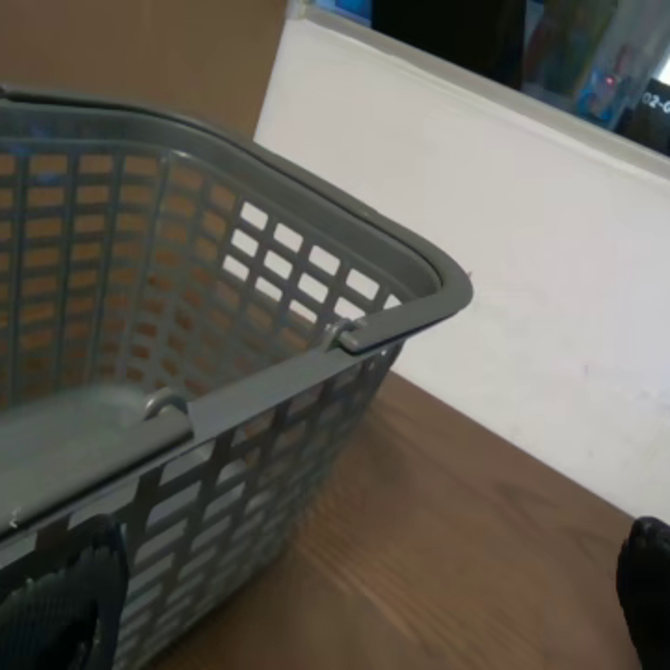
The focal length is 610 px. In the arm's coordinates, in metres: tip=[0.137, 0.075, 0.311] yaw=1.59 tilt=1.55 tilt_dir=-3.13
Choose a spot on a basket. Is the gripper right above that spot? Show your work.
Basket: pixel (53, 254)
Where the gripper would land: below the picture
Error right in the picture ~ -0.189 m
Error up in the picture ~ 0.349 m
Picture right, in the arm's axes = (cos(yaw), sin(yaw)) = (cos(1.59), sin(1.59)) = (-0.019, 1.000)
Picture up, in the arm's axes = (-sin(yaw), cos(yaw)) = (-1.000, -0.019)
Move = error right * picture right + error up * picture up = -0.189 * (-0.019, 1.000) + 0.349 * (-1.000, -0.019) = (-0.345, -0.196) m
Goal = tip + move = (0.137, 0.075) + (-0.345, -0.196) = (-0.208, -0.121) m
Length of the move = sqrt((-0.345)**2 + (-0.196)**2) = 0.397 m
Lined up (within 0.02 m)? 0.397 >= 0.02, so no
